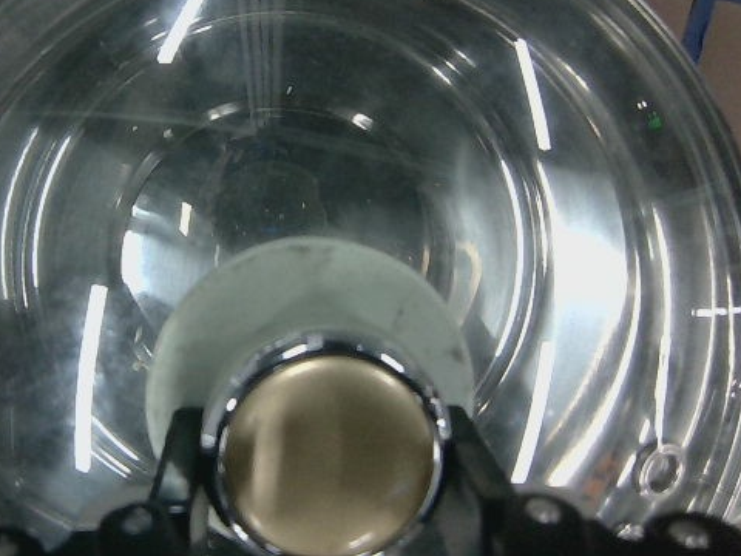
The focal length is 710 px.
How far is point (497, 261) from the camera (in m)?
0.259
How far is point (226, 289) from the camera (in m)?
0.164
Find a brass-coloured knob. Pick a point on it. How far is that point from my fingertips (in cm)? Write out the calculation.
Where the fingertips would meet: at (318, 450), depth ≈ 16.0 cm
Brass-coloured knob: at (326, 450), depth ≈ 13.7 cm
Forward = object depth − fingertip depth = 13.7 − 16.0 = -2.3 cm
Right of the fingertips ≈ 0.0 cm
Down from the fingertips ≈ -0.9 cm
Straight-line distance = √(forward² + right² + down²) = √((-2.3)² + 0.0² + (-0.9)²) = 2.5 cm
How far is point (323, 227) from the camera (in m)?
0.273
